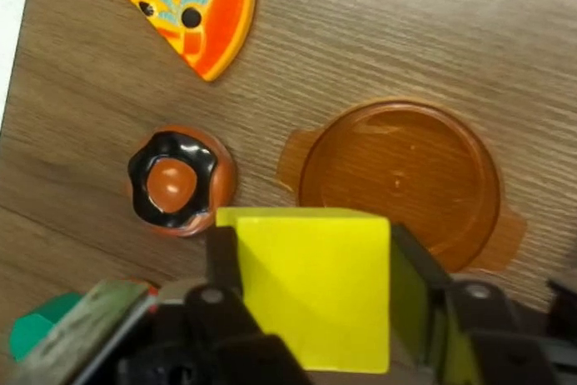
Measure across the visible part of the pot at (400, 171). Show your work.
True size ~ 9.8 cm
Edge pixels: (308, 130), (525, 225)
Size in pixels = sqrt((525 - 308)**2 + (225 - 130)**2) = 237 px
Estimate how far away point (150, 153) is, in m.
0.316
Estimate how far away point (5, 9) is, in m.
1.150
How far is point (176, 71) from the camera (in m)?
0.329
